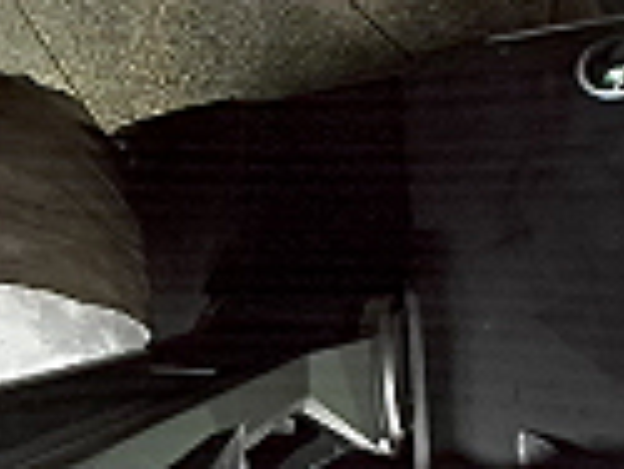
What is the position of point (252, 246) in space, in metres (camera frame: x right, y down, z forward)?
(-0.066, 0.014, 0.499)

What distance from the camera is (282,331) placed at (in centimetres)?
34.2

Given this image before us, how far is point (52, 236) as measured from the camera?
0.31 metres

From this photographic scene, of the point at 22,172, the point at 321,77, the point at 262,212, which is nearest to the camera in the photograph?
the point at 22,172

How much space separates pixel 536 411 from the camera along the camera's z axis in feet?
1.15

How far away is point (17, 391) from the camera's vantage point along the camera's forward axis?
20.0cm

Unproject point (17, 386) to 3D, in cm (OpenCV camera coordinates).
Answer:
(-13.4, 6.9, 20.7)

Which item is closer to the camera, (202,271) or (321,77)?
(202,271)

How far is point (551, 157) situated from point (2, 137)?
431 millimetres

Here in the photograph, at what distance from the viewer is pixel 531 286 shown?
369 millimetres

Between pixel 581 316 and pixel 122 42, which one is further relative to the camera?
pixel 122 42

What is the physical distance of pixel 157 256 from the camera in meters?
0.54

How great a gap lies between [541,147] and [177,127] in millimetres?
408

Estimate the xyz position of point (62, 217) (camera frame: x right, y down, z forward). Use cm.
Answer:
(-17.8, -1.2, 32.6)

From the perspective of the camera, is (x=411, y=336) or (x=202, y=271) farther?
(x=202, y=271)

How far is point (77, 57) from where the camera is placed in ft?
3.08

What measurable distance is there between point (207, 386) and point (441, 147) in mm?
321

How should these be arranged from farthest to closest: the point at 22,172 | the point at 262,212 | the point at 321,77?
the point at 321,77, the point at 262,212, the point at 22,172

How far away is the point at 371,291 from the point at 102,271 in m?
0.23

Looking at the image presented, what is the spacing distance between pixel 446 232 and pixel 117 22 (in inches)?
31.68

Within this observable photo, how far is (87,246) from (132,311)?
0.06 meters

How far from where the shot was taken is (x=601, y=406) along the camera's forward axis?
1.105ft

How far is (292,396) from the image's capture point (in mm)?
239
